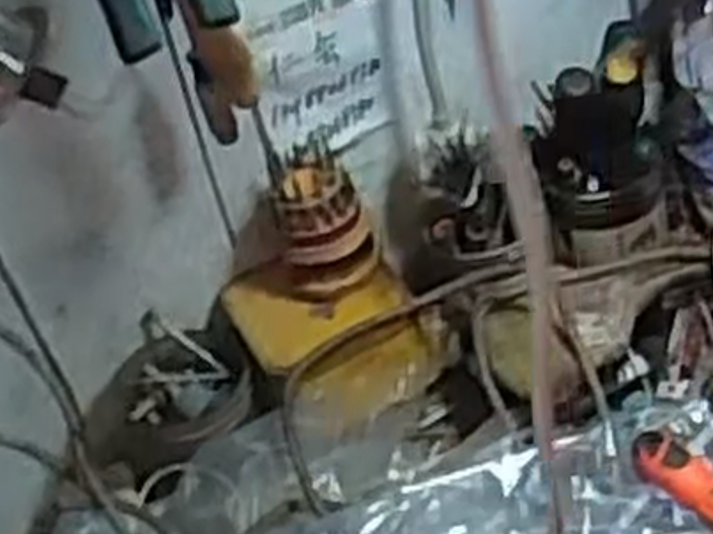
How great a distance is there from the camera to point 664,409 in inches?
32.56

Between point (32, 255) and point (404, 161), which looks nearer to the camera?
point (32, 255)

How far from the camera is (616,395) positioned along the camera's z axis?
2.765ft

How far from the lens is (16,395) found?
851 millimetres

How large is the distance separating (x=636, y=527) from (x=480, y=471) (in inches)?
3.54

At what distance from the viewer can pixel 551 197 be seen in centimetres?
86.2

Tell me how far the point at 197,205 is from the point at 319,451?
159 mm

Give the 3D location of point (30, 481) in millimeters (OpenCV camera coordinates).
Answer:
(-191, 129, 883)

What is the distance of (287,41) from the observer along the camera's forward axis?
0.810 metres

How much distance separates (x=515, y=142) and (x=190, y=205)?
0.649ft

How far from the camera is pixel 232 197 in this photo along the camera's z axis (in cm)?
86.1

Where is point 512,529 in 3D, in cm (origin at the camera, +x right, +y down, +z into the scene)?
(8.2, 13.9, 74.3)

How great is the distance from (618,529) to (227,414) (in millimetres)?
233

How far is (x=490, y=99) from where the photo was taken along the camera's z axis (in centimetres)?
86.4

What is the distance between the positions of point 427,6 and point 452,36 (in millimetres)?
27

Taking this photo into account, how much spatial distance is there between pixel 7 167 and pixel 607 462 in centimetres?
35.5

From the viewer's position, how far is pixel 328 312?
838 millimetres

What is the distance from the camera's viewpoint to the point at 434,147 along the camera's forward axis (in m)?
0.795

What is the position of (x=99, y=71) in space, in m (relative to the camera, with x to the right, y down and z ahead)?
(-0.132, -0.102, 0.781)
